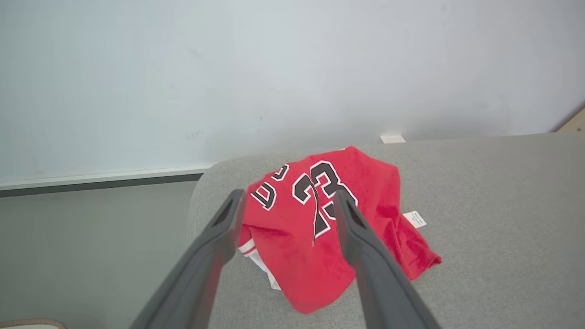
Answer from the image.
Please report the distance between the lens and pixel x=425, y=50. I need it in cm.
53.2cm

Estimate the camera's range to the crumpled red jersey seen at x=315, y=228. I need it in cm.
23.3cm

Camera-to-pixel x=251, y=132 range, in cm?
66.4cm

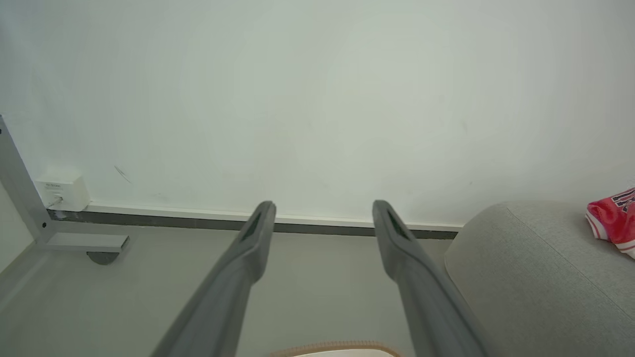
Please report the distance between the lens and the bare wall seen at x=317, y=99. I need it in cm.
55.7cm

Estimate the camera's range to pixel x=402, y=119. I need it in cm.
61.2cm

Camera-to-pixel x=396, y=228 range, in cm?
8.7cm

